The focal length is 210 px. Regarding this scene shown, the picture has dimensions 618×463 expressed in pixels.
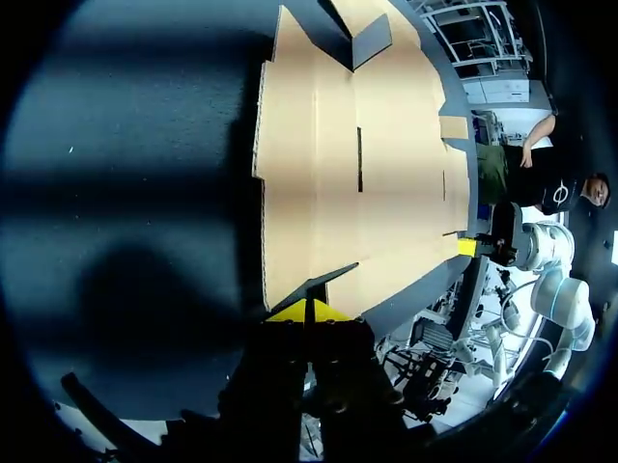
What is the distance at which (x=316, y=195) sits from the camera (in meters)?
0.101

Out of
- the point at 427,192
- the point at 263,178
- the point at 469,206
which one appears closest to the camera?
the point at 263,178

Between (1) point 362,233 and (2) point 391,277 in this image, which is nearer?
(1) point 362,233

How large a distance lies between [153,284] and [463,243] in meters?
0.360

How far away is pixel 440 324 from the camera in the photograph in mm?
1417

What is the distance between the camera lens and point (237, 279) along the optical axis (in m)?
0.086

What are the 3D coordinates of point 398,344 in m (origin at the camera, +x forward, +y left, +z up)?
(1.557, -0.824, -1.119)

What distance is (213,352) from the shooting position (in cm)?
8.0

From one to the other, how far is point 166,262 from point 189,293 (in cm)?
1.7

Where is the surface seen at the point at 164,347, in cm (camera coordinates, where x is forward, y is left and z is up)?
(6.4, 6.8, -5.7)

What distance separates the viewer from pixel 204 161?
0.072 metres

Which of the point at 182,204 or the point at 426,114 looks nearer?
the point at 182,204

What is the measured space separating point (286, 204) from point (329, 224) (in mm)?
28

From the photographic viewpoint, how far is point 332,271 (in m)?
0.112

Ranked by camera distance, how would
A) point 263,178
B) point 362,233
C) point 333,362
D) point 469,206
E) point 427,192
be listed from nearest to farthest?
point 333,362 < point 263,178 < point 362,233 < point 427,192 < point 469,206

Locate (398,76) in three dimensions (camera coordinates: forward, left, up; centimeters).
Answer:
(15.1, -8.9, 15.2)

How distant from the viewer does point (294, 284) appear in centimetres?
9.5

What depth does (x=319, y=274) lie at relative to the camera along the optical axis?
0.106 metres

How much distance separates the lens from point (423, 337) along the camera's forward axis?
1552 millimetres

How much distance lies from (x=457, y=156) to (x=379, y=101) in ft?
0.778

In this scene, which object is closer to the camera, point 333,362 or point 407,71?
point 333,362

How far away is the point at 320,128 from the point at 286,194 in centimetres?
4.2

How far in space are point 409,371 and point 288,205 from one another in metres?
3.051
